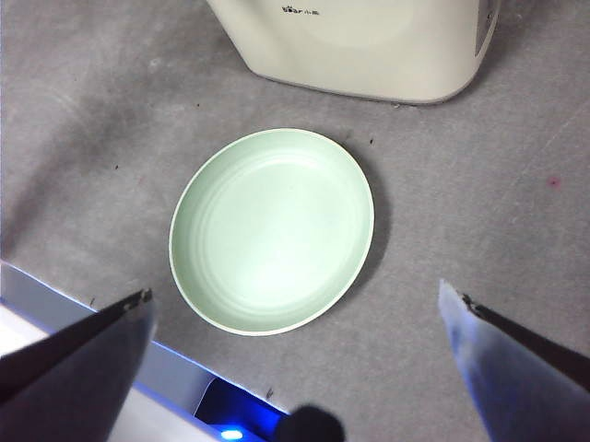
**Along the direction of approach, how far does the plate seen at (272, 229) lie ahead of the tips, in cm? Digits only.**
24.7

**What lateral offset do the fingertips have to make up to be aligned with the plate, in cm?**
left 2.8

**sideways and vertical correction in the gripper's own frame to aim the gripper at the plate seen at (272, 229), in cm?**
left 2.8 / down 7.8

